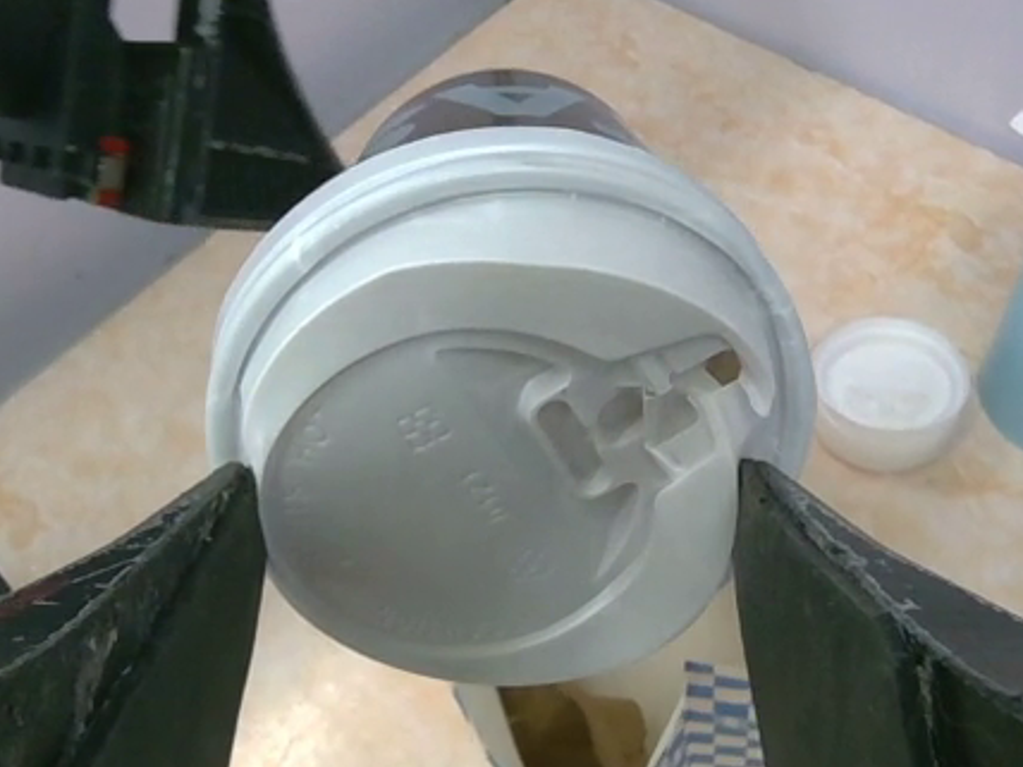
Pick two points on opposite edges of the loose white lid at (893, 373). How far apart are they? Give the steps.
Physical size ≈ 9.8 cm
Edges: (890, 315), (899, 471)
Apparent size = √((899 - 890)² + (471 - 315)²) = 156 px
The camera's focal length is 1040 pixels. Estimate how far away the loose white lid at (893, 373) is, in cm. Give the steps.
Depth = focal length × physical size / apparent size = 1040 × 9.8 / 156 = 65.3 cm
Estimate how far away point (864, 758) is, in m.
0.092
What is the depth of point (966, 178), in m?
0.764
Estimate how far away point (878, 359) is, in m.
0.639
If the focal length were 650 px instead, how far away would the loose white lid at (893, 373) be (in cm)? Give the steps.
Depth = focal length × physical size / apparent size = 650 × 9.8 / 156 = 40.8 cm
